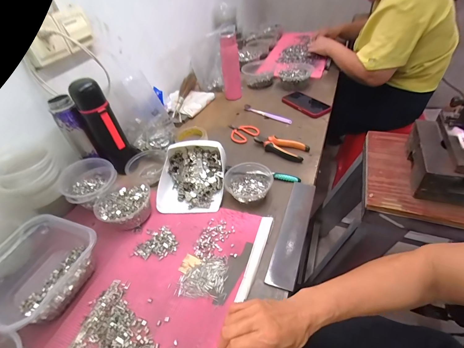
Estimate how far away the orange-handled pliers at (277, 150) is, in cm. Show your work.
Edges: (254, 137), (307, 152)
Actual span across the line of sight ≈ 15.2 cm
Span in pixels = √((307 − 254)² + (152 − 137)²) = 55 px
Focal length ≈ 250 px
Distance from the camera = focal length × actual span ÷ span in pixels = 250 × 15.2 ÷ 55 = 69.1 cm
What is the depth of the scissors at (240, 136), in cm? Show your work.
Edges: (230, 134), (259, 133)
Actual span across the line of sight ≈ 8.9 cm
Span in pixels = √((259 − 230)² + (134 − 133)²) = 29 px
Distance from the camera = focal length × actual span ÷ span in pixels = 250 × 8.9 ÷ 29 = 76.7 cm
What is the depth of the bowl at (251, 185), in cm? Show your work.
Edges: (223, 182), (273, 182)
Actual span across the line of sight ≈ 11.5 cm
Span in pixels = 273 − 223 = 50 px
Distance from the camera = focal length × actual span ÷ span in pixels = 250 × 11.5 ÷ 50 = 57.5 cm
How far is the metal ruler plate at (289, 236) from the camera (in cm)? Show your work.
Edges: (309, 184), (277, 288)
Actual span across the line of sight ≈ 21.7 cm
Span in pixels = √((309 − 277)² + (288 − 184)²) = 109 px
Distance from the camera = focal length × actual span ÷ span in pixels = 250 × 21.7 ÷ 109 = 49.8 cm
